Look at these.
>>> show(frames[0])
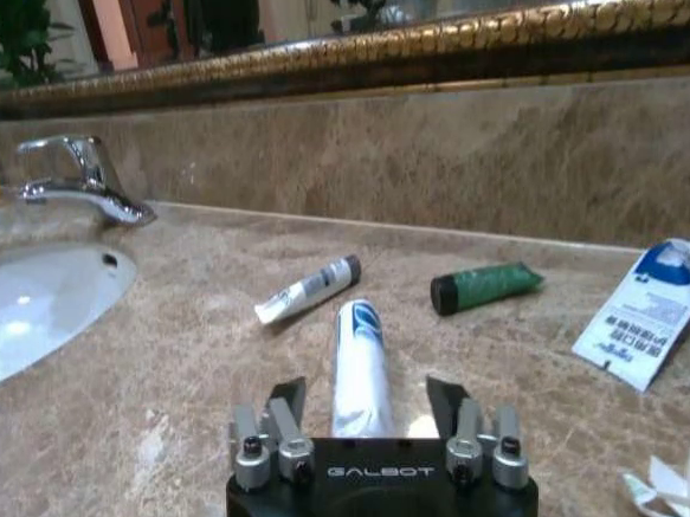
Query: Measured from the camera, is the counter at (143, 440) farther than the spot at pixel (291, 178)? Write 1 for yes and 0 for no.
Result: 0
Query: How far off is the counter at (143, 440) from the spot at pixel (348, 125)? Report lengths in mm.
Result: 347
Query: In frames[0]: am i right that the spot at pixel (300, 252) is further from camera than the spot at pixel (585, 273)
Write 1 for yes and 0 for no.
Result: 1
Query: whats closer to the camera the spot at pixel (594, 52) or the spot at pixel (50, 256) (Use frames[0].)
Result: spot at pixel (594, 52)
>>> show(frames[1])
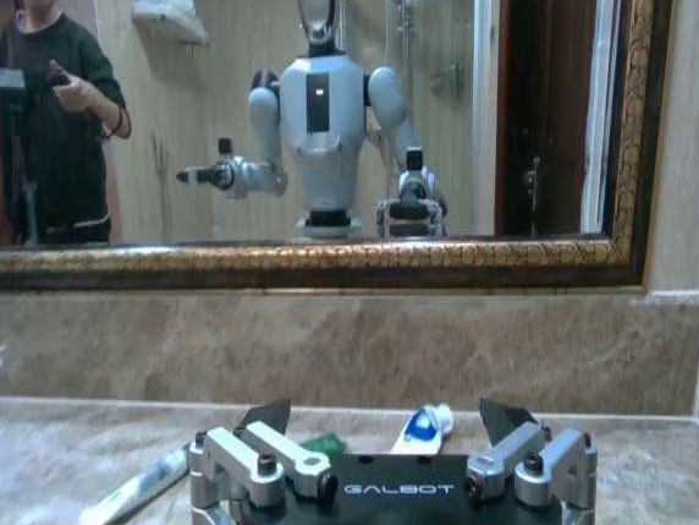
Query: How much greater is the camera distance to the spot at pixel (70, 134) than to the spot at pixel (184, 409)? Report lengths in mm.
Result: 996
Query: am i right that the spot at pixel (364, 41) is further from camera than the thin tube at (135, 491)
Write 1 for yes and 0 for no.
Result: 1
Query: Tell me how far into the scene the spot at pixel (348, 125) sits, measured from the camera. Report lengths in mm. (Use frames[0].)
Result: 494
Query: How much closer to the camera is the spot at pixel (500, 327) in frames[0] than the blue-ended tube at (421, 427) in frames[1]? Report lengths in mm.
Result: 128
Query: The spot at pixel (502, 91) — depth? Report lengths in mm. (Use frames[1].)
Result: 1537
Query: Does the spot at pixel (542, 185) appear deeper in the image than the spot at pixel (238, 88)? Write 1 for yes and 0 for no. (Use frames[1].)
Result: 0
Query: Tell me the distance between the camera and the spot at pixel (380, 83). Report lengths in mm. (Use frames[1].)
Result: 1301
